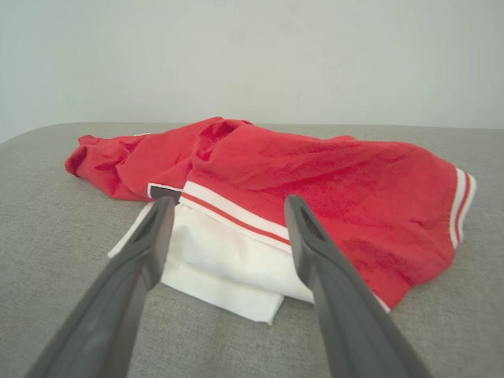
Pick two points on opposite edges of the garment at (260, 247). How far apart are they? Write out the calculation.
Actual size: about 12.6 cm
Edge pixels: (251, 318), (276, 132)
Apparent size = sqrt((276 - 251)^2 + (318 - 132)^2) = 188 px
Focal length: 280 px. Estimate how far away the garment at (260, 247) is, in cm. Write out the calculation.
Distance = focal length * actual size / apparent size = 280 * 12.6 / 188 = 18.8 cm
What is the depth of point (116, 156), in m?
0.304
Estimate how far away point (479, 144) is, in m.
0.301
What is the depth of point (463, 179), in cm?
18.3
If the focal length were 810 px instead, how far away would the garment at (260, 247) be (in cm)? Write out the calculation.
Distance = focal length * actual size / apparent size = 810 * 12.6 / 188 = 54.3 cm
